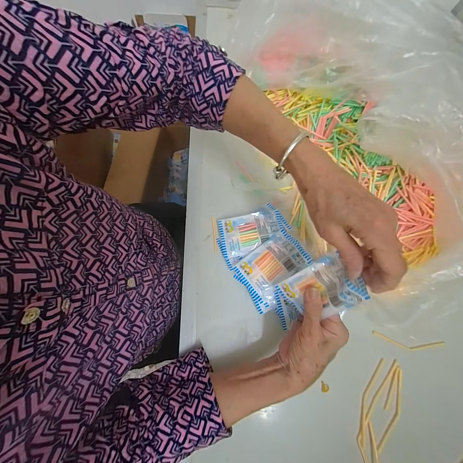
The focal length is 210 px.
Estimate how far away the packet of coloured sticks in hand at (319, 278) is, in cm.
25.6
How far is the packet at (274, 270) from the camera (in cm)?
34.0
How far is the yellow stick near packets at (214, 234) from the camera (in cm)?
37.8
